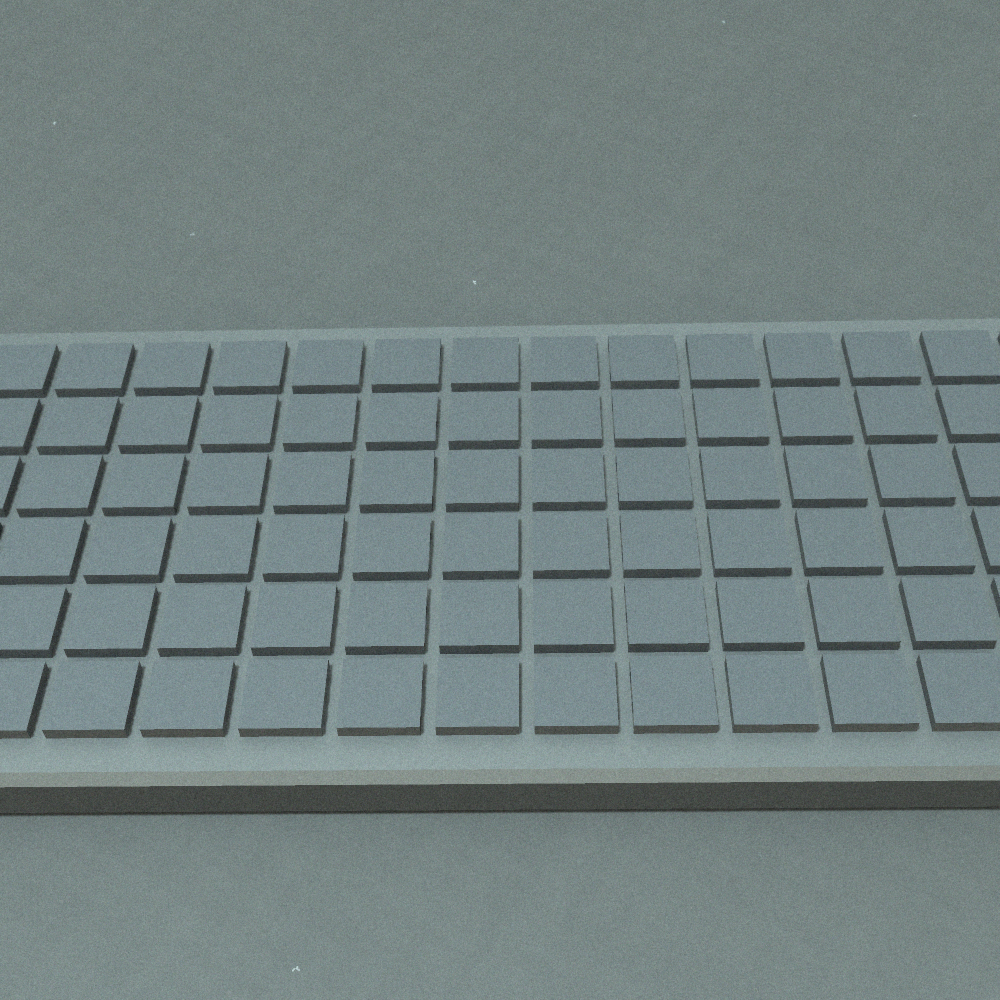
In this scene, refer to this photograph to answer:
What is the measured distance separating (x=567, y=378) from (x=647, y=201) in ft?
0.32

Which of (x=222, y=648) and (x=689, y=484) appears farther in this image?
(x=689, y=484)

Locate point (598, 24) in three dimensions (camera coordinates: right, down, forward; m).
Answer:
(0.033, -0.161, 0.463)

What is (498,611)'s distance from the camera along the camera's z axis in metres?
0.28

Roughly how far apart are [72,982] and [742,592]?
0.487 ft

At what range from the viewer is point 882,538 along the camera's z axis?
0.961ft

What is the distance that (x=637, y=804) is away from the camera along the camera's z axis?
0.26 meters

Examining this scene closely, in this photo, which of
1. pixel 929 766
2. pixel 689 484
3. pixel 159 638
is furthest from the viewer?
pixel 689 484

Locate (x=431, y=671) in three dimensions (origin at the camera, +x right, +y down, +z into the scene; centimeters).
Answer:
(-1.4, 3.4, 27.3)

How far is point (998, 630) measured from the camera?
0.28 meters

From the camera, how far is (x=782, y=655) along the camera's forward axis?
0.886 ft

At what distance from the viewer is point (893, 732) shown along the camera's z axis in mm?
261

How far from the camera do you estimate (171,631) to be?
27.8 cm

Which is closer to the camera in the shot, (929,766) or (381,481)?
(929,766)

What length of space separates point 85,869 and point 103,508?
80 mm

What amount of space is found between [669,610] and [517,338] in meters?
0.09

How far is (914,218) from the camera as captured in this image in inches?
15.29

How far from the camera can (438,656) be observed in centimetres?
27.6

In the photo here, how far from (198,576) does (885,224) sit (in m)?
0.22

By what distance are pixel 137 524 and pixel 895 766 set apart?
0.17 m

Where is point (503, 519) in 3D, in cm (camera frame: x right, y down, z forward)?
(0.1, 0.4, 29.5)

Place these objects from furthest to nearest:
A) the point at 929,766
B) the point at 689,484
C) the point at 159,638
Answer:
the point at 689,484, the point at 159,638, the point at 929,766

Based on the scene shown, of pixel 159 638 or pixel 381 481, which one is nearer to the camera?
pixel 159 638
